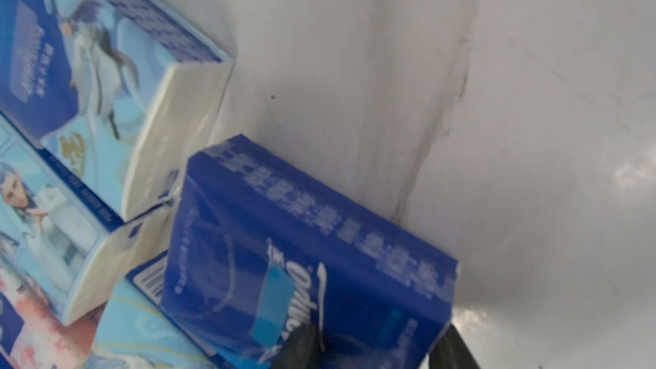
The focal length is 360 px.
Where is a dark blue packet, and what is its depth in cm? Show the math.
Position in the image: (307, 262)
Edge pixels: (175, 223), (420, 365)
Span in the image = √((420 - 175)² + (365 - 223)²) = 283 px
True span ≈ 6.9 cm
Depth = focal length · true span / span in the image = 360 · 6.9 / 283 = 8.8 cm
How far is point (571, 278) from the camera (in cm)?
9.0
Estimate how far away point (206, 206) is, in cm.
8.9
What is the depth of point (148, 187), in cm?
10.8
